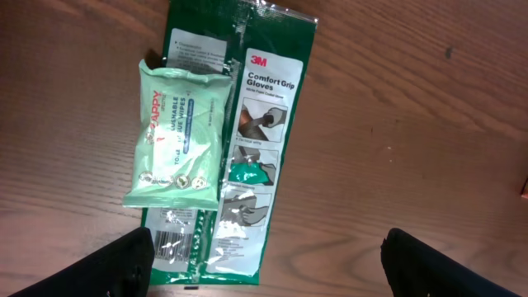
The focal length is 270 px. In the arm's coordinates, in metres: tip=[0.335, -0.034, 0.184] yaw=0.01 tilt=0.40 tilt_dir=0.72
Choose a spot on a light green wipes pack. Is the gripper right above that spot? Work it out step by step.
Light green wipes pack: at (184, 96)
Where the gripper would land: (212, 152)
Offset right in the image ≈ -0.021 m
Offset up in the image ≈ 0.050 m
Image right, in the arm's axes = (cos(yaw), sin(yaw)) = (cos(0.01), sin(0.01)) = (1.000, 0.010)
Image up, in the arm's axes = (-sin(yaw), cos(yaw)) = (-0.010, 1.000)
Move = offset right × image right + offset up × image up = -0.021 × (1.000, 0.010) + 0.050 × (-0.010, 1.000) = (-0.022, 0.050) m
Goal = tip + move = (0.335, -0.034) + (-0.022, 0.050) = (0.313, 0.016) m
Distance to move = √((-0.022)² + 0.050²) = 0.055 m
Lined up (within 0.02 m)? 0.055 ≥ 0.02, so no
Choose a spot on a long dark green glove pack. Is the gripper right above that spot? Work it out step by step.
Long dark green glove pack: at (242, 40)
Where the gripper would land: (212, 152)
Offset right in the image ≈ 0.033 m
Offset up in the image ≈ 0.102 m
Image right, in the arm's axes = (cos(yaw), sin(yaw)) = (cos(0.01), sin(0.01)) = (1.000, 0.010)
Image up, in the arm's axes = (-sin(yaw), cos(yaw)) = (-0.010, 1.000)
Move = offset right × image right + offset up × image up = 0.033 × (1.000, 0.010) + 0.102 × (-0.010, 1.000) = (0.032, 0.102) m
Goal = tip + move = (0.335, -0.034) + (0.032, 0.102) = (0.367, 0.068) m
Distance to move = √(0.032² + 0.102²) = 0.107 m
Lined up (within 0.02 m)? 0.107 ≥ 0.02, so no
